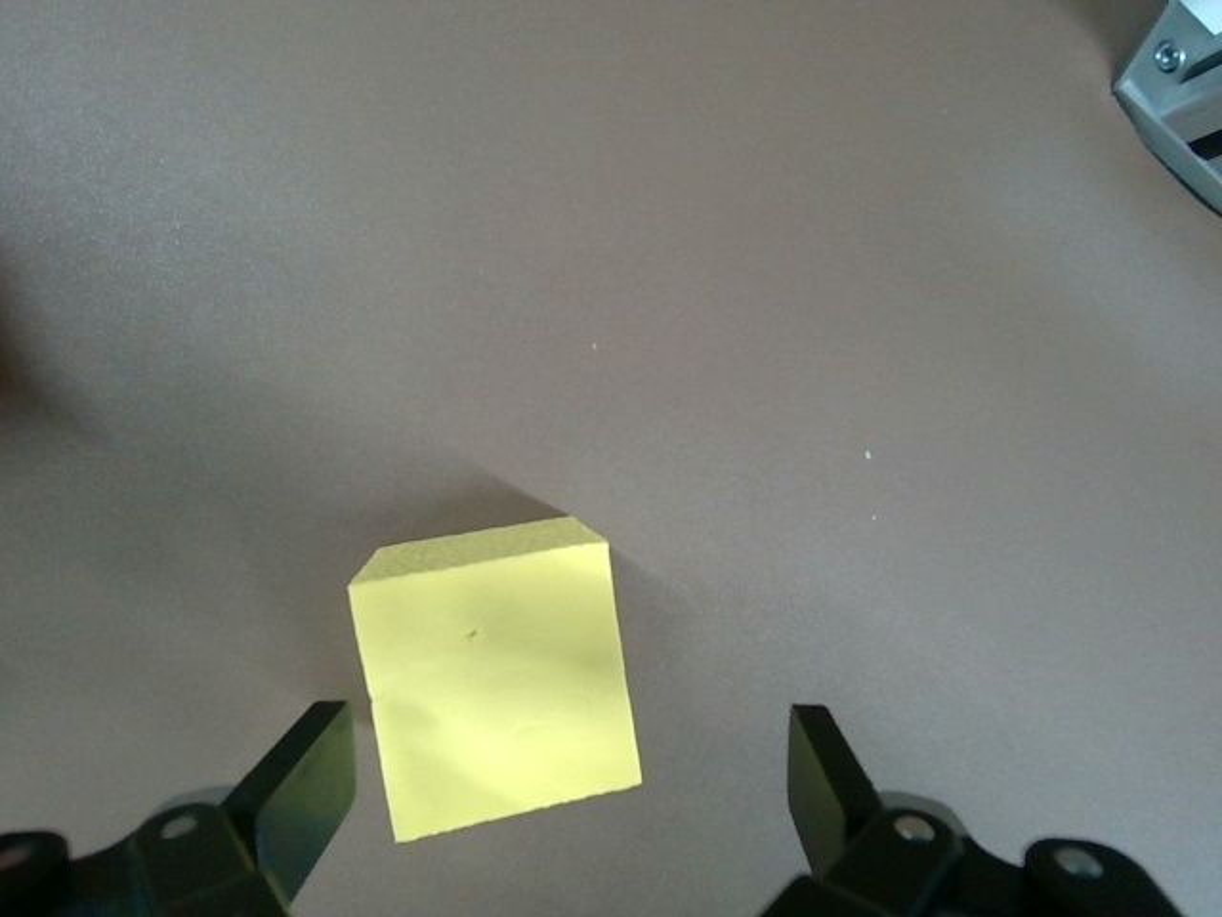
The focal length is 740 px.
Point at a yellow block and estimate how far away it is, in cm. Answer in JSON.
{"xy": [485, 629], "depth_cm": 17.1}
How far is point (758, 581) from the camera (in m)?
0.248
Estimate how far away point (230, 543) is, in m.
0.216
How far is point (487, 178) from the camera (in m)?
0.227
